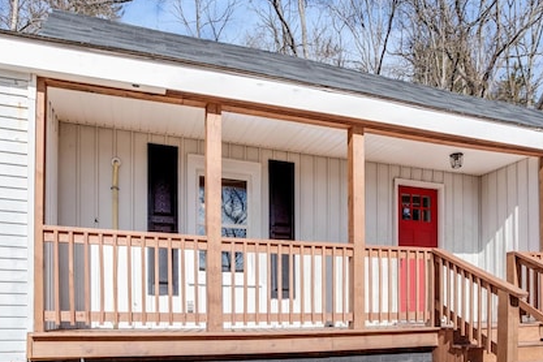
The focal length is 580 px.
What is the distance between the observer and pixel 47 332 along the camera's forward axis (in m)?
4.53

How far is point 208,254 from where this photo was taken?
5082 mm

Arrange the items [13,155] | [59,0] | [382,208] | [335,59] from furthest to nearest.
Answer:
1. [335,59]
2. [59,0]
3. [382,208]
4. [13,155]

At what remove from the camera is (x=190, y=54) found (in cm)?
596

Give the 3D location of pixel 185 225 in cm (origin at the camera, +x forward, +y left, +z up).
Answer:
(674, 99, -52)

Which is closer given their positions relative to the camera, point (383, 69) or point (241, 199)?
point (241, 199)

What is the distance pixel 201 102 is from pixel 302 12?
15220 millimetres

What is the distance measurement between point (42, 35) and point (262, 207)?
3215 mm

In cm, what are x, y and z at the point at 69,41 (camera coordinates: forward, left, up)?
(469, 159, 110)

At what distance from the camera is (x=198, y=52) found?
244 inches

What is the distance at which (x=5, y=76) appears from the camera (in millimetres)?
4678

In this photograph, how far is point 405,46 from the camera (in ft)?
63.7

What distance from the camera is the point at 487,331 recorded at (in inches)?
206

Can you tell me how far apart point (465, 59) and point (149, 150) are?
1447cm

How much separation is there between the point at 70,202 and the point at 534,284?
537cm

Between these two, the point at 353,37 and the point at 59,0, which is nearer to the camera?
the point at 59,0

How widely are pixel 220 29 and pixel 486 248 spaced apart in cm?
1428

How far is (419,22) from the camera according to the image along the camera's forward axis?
62.2 feet

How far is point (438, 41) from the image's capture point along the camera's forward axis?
736 inches

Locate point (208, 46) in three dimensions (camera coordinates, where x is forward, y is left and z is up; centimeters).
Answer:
(694, 73, 160)

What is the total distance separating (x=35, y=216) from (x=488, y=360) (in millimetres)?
4354

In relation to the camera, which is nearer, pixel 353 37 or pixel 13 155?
pixel 13 155

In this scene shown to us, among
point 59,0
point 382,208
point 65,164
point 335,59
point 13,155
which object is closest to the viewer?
point 13,155
